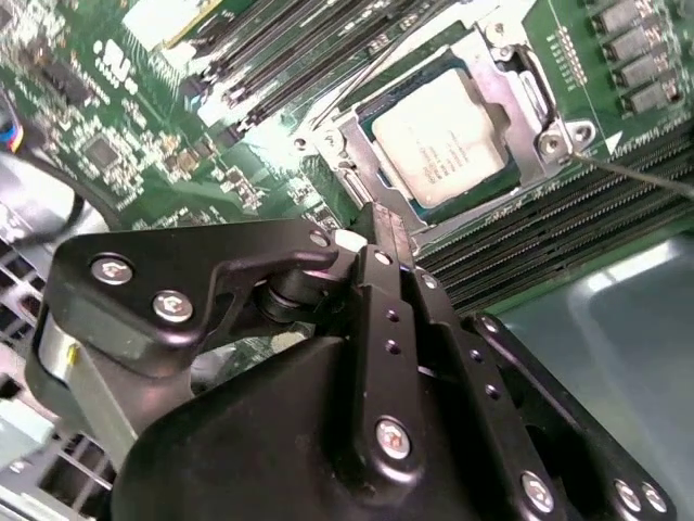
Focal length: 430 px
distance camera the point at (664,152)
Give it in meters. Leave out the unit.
0.165
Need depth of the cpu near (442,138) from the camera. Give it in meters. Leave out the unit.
0.162
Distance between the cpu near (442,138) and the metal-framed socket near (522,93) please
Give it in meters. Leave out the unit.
0.031
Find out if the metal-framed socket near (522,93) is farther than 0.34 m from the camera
nope
